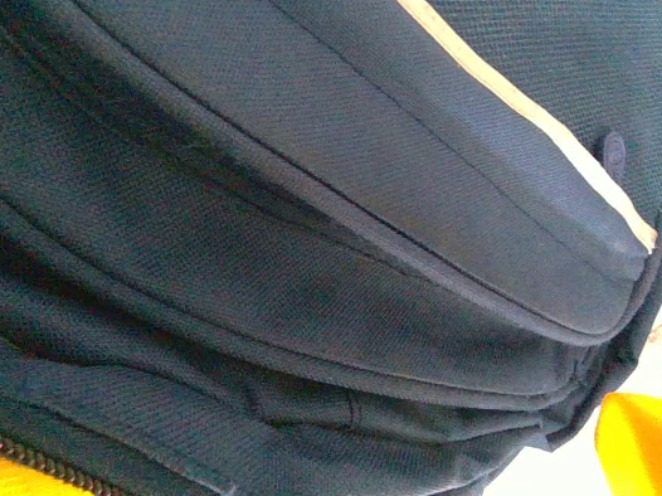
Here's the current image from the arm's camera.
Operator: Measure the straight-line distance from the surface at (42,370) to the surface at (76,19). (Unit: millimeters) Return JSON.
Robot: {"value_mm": 54}
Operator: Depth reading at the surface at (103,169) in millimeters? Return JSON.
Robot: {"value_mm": 85}
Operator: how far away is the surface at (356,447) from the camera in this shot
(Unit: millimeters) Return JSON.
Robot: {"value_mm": 118}
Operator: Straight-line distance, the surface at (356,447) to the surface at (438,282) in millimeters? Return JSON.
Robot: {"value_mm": 44}
